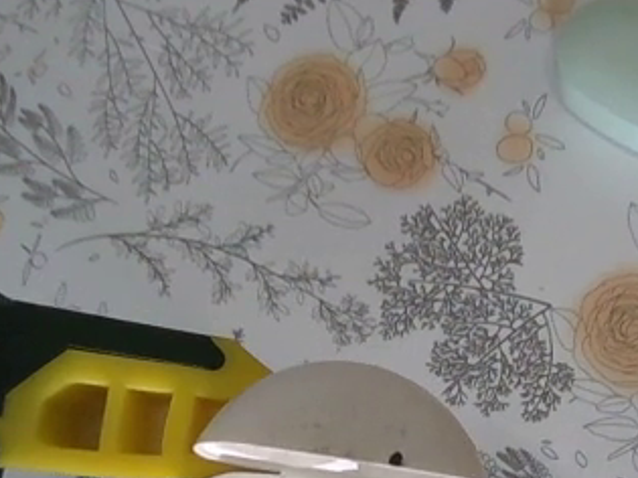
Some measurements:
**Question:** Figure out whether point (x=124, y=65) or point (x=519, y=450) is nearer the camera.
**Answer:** Point (x=519, y=450)

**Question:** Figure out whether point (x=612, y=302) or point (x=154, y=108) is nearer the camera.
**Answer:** Point (x=612, y=302)

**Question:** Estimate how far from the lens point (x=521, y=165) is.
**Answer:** 283 millimetres

